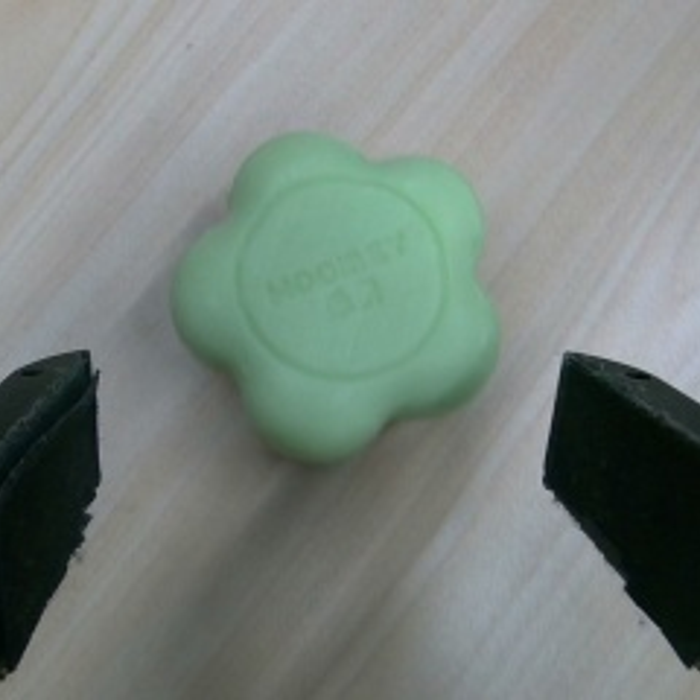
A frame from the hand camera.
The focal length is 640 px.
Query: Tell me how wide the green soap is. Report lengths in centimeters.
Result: Looks like 6.1 cm.
